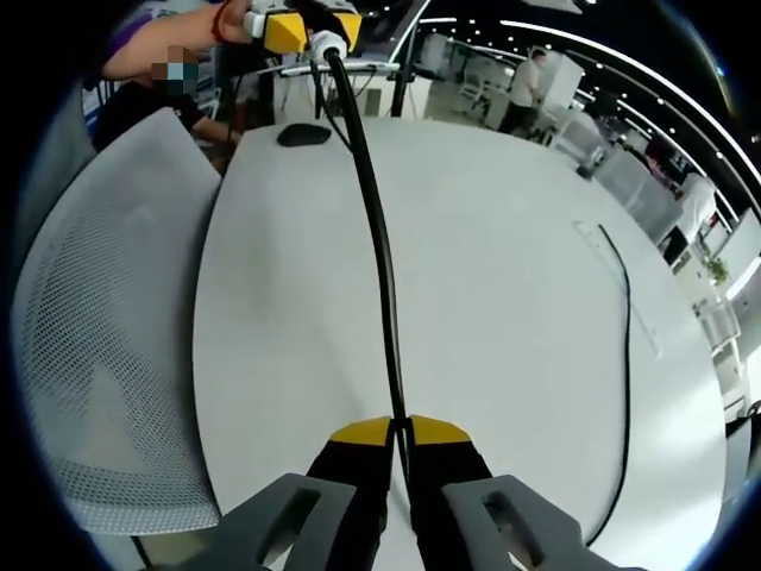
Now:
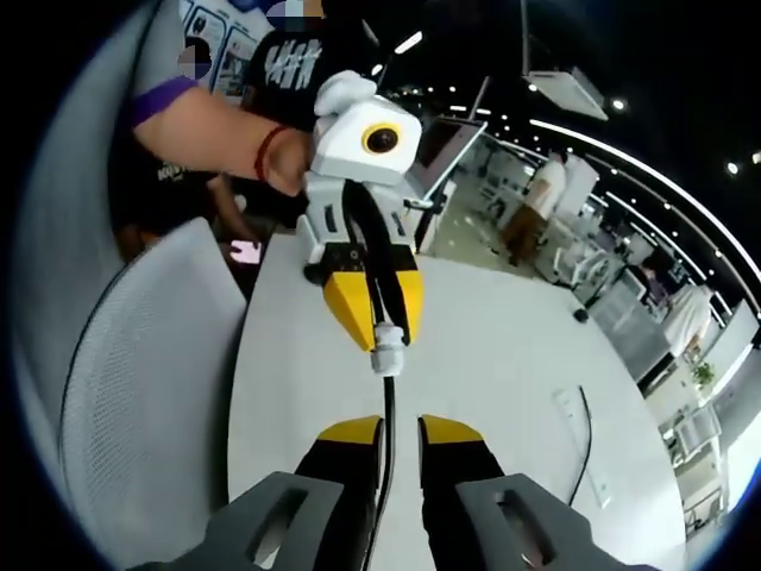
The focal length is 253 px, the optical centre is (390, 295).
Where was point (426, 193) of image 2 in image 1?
[390, 56]
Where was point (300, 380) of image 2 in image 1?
[278, 210]
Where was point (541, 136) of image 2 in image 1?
[516, 36]
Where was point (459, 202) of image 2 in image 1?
[439, 105]
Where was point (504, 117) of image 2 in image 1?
[472, 21]
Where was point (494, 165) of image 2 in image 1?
[471, 68]
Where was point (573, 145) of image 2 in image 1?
[551, 42]
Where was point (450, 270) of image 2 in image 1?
[433, 126]
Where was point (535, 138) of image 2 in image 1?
[510, 39]
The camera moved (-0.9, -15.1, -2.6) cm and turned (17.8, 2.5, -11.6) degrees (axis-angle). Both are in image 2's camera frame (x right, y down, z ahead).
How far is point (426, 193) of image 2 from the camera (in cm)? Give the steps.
Same point in image 1: (390, 56)
Lens distortion: too large to triangulate
Depth by eye ≈ 55.7 cm
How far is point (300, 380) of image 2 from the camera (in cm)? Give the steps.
Same point in image 1: (278, 210)
Lens distortion: too large to triangulate
Depth by eye ≈ 30.5 cm
